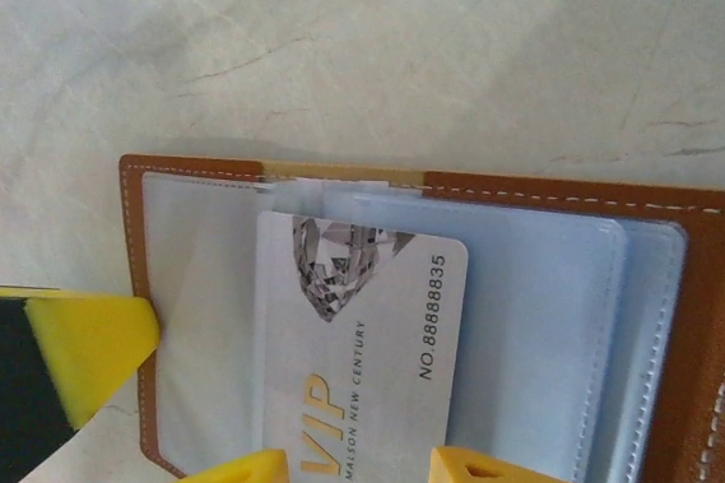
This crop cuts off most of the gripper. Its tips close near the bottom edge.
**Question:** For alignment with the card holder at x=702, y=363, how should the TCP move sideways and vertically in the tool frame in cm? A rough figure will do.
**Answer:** right: 5; up: 3

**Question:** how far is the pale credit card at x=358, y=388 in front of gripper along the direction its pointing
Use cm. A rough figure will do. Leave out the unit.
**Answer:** 2

